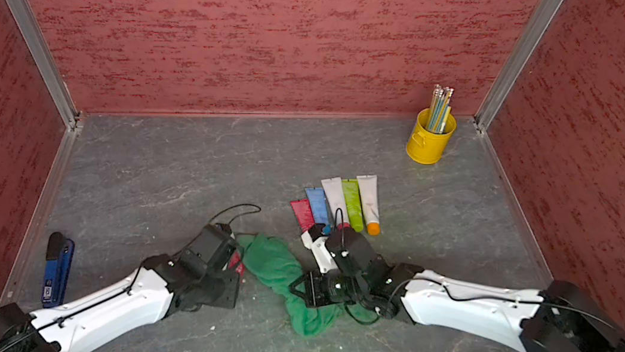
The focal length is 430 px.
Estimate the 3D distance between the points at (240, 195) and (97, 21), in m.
0.54
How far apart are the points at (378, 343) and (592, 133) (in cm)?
60.3
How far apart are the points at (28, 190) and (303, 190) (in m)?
0.68
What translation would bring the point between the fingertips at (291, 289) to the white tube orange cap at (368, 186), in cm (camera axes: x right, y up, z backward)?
20.9, 19.2, -21.6
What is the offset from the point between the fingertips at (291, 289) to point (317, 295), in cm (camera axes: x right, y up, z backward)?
4.1, 1.8, 9.4
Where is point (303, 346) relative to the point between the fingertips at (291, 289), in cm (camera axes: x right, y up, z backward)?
2.3, -10.3, 2.3
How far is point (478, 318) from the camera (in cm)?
52.2
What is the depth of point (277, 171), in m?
1.12
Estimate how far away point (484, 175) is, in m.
1.12
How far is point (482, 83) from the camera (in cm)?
118.0
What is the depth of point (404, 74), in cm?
114.7
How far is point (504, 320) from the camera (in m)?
0.49
